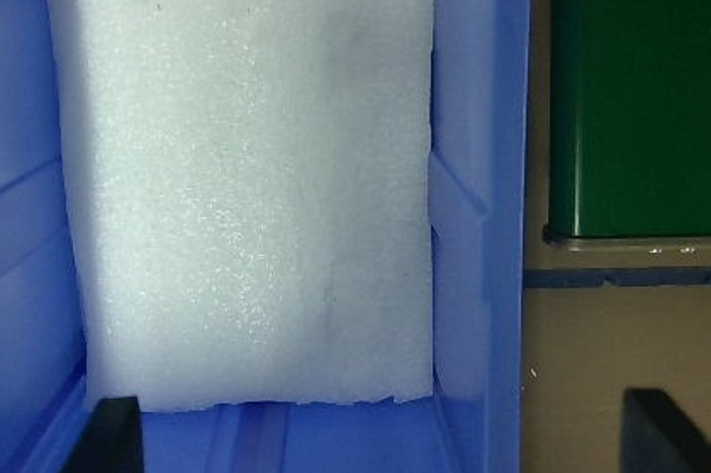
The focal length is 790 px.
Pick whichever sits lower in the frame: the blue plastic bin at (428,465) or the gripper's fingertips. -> In the frame, the blue plastic bin at (428,465) appears lower than the gripper's fingertips.
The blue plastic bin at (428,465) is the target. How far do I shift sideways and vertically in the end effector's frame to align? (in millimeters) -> It's 35mm right and 103mm down.
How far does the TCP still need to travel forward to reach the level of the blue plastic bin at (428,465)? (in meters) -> 0.162m.
